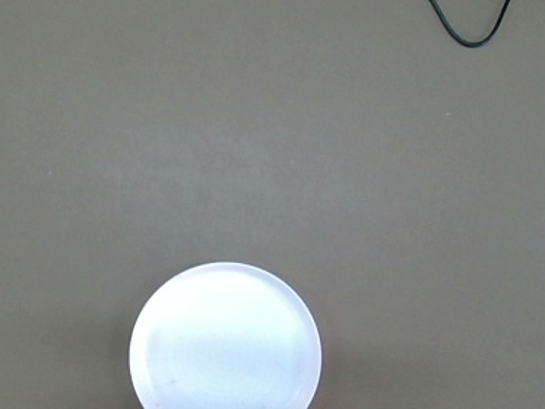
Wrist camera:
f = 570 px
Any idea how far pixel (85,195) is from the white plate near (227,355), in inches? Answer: 8.3 inches
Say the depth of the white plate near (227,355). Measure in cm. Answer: 54.0 centimeters
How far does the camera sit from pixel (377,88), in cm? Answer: 57.8 centimeters
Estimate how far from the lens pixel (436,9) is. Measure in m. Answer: 0.587 meters
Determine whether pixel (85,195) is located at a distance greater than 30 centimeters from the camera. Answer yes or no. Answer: yes
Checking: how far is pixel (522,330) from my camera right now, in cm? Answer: 57.1 centimeters
